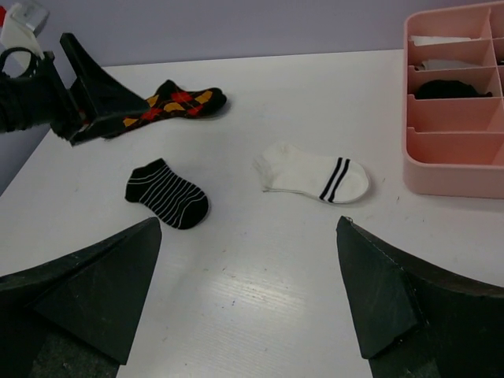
To tow the sock at (331, 180) closer to the centre of the photo, which side of it should the rope be tied to, left or right? -> Left
Suppose a half-photo thumbnail must include the part of the pink compartment tray at (452, 135). Which half, left or right, should it show? -> Right
